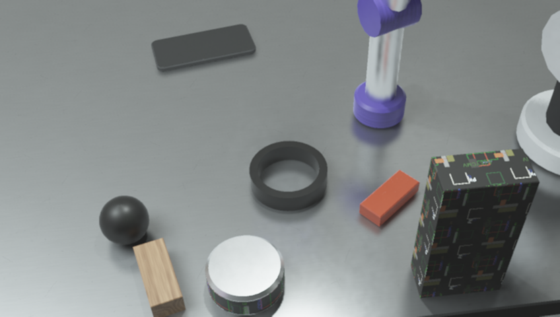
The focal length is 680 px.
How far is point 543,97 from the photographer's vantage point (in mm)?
894

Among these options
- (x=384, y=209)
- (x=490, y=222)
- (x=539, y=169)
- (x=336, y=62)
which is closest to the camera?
(x=490, y=222)

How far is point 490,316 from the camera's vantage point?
0.73 m

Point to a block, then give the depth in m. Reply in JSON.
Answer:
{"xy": [159, 279], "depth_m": 0.722}

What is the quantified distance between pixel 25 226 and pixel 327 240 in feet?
1.19

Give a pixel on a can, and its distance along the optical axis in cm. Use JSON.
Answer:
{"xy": [245, 275], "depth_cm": 71.2}

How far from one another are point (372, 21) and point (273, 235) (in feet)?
0.92

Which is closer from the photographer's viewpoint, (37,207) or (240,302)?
(240,302)

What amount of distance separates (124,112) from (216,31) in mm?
213

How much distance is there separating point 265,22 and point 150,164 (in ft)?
1.12

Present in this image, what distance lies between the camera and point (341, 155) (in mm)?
879

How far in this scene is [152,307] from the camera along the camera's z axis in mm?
700

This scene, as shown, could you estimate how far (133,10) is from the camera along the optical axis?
112.6 cm

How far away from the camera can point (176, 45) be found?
104.0 centimetres

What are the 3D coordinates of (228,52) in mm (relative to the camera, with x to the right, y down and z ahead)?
(-78, -161, 1025)

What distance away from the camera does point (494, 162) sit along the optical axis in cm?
62.3

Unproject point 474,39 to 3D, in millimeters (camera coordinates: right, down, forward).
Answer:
(301, -184, 1044)

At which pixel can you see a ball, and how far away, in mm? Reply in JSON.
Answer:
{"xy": [123, 220], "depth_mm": 750}

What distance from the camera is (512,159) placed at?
62.5 centimetres

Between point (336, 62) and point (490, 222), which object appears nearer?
point (490, 222)
